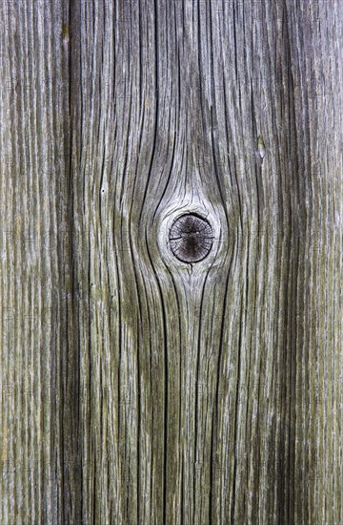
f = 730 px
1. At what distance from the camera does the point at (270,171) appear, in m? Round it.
0.36 m
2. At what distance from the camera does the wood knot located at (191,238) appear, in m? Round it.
0.35 m
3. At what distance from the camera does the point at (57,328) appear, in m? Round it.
0.36 m
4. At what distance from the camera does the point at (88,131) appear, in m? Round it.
0.36 m
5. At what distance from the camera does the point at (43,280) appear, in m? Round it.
0.36 m
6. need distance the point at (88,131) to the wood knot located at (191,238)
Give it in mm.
73 mm
